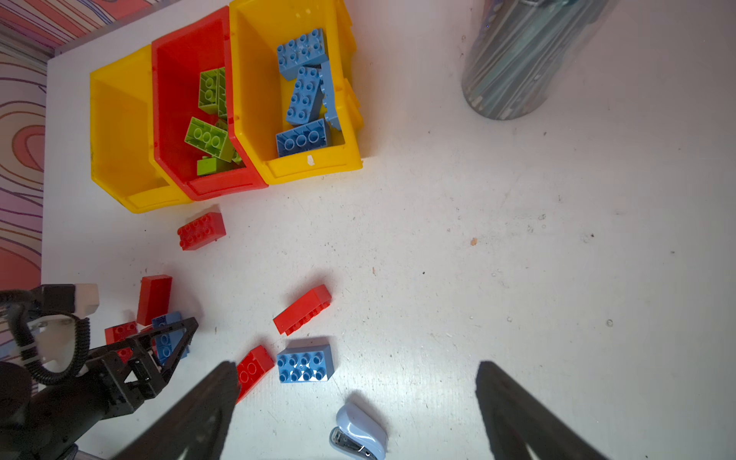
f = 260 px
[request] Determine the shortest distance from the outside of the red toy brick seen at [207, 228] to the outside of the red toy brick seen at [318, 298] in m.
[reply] 0.139 metres
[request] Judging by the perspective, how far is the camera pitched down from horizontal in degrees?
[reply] 74°
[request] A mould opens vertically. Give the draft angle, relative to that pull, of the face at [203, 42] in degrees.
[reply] 2°
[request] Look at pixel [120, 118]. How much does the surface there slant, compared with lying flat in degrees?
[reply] 82°
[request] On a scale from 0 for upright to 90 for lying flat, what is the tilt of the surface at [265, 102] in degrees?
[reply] 7°
